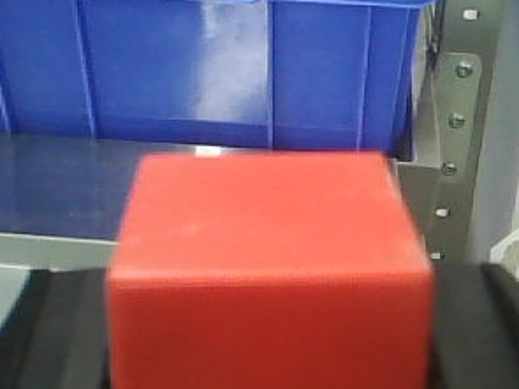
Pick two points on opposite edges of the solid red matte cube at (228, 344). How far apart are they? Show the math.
Actual size ≈ 3.2 cm
Edges: (111, 344), (428, 344)
Size in pixels = 428 − 111 = 317 px
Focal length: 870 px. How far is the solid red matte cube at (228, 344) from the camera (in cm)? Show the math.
Depth = focal length × actual size / size in pixels = 870 × 3.2 / 317 = 8.8 cm
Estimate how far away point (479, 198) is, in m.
0.98
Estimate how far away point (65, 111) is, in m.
0.65
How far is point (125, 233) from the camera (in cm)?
9.0
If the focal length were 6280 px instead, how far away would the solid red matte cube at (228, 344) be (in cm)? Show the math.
Depth = focal length × actual size / size in pixels = 6280 × 3.2 / 317 = 63.4 cm
